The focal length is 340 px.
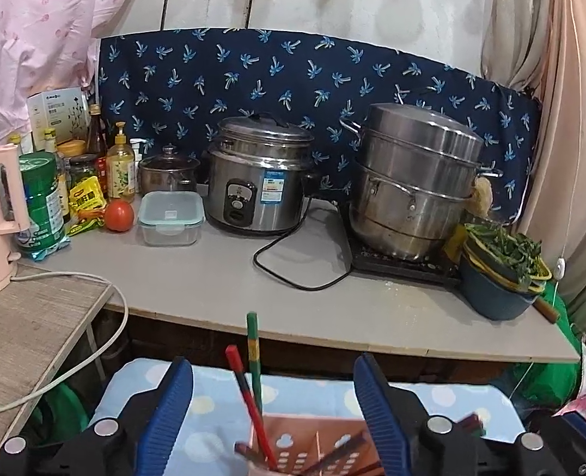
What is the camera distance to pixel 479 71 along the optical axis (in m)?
0.958

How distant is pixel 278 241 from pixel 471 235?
1.509 ft

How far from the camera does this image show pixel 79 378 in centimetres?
55.3

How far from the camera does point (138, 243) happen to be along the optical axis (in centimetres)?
69.4

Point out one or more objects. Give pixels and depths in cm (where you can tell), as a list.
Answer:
- rice cooker (257, 178): 72.6 cm
- pink utensil holder (315, 475)
- stacked steel steamer pot (415, 181): 64.1 cm
- counter (342, 300): 63.2 cm

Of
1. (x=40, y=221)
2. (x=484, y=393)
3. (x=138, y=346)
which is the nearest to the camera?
(x=484, y=393)

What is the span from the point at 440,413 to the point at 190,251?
581 millimetres

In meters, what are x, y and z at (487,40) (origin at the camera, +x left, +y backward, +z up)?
(-0.692, -0.888, 0.718)

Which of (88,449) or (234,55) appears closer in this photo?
(88,449)

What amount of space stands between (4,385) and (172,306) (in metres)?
0.311

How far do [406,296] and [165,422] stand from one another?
0.670 metres

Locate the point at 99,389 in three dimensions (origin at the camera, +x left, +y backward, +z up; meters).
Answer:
(0.417, -0.580, -0.319)

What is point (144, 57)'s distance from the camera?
33.92 inches

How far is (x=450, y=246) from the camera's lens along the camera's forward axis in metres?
0.808

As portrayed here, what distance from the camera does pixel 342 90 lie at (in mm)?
905

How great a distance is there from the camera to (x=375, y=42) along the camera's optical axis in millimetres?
938

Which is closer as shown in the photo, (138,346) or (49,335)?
(49,335)

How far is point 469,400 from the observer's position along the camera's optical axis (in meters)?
0.471
